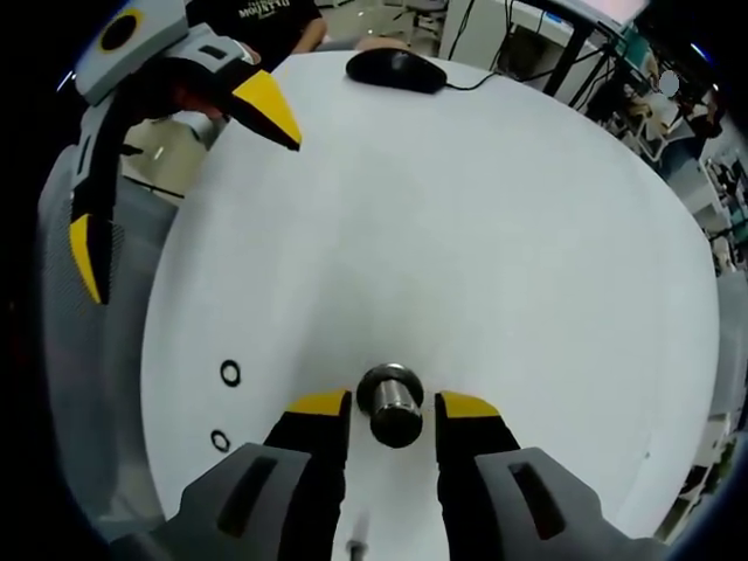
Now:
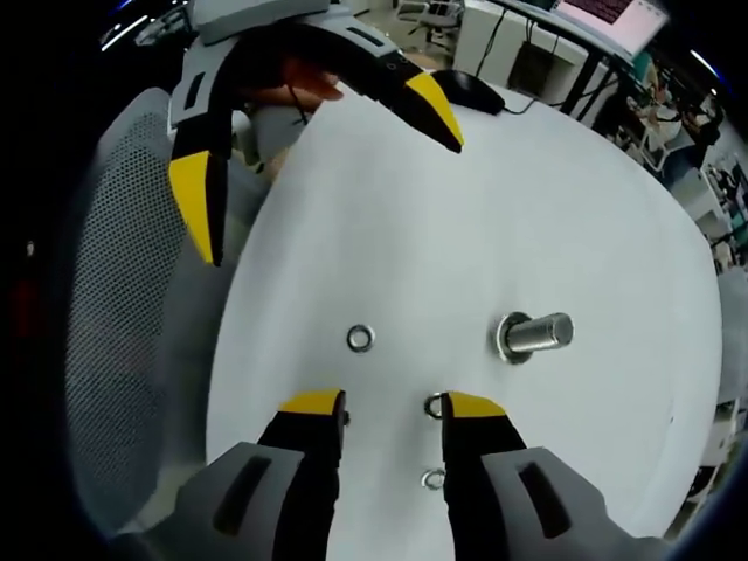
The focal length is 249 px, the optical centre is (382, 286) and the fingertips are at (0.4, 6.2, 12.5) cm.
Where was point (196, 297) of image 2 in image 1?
[124, 316]
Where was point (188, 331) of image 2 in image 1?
[122, 343]
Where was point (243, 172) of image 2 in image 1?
[148, 201]
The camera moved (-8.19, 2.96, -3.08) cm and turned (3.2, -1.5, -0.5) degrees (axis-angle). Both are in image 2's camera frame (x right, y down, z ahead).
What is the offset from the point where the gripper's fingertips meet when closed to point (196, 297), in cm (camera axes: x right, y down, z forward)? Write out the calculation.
Match in image 1: (124, 316)
Lens distortion: too large to triangulate
Depth by eye ≈ 16.8 cm
Right of the camera ≈ -15.7 cm
Down from the camera ≈ 0.9 cm
Offset = (right, down, depth) − fingertips = (-15.7, 0.9, 16.8) − (0.4, 6.2, 12.5) = (-16.1, -5.3, 4.3) cm
Between the fingers? no
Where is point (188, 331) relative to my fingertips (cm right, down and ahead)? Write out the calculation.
Match in image 1: (122, 343)
Lens distortion: too large to triangulate
Depth by eye ≈ 16.1 cm
Right of the camera ≈ -16.4 cm
Down from the camera ≈ 3.8 cm
Offset = (right, down, depth) − fingertips = (-16.4, 3.8, 16.1) − (0.4, 6.2, 12.5) = (-16.8, -2.4, 3.6) cm
Between the fingers? no
